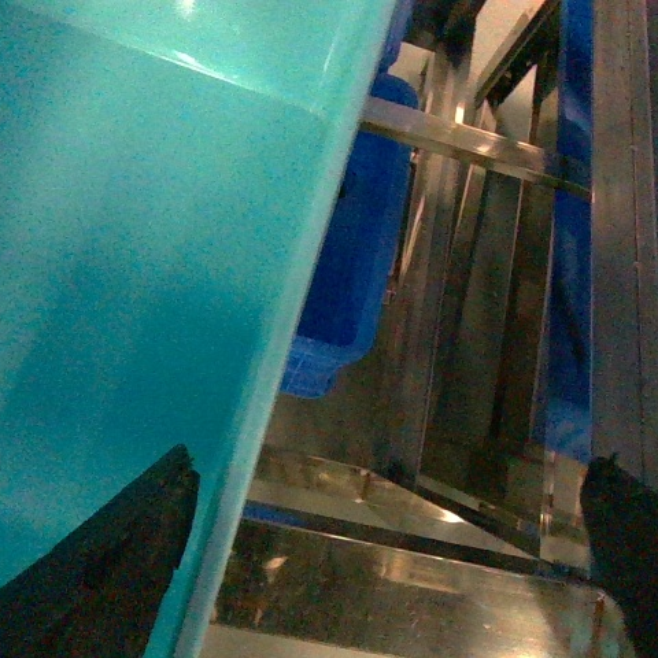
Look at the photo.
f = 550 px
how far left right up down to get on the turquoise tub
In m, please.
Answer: Left: 0.086 m, up: 0.027 m
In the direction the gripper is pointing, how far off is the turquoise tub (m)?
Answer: 0.111 m
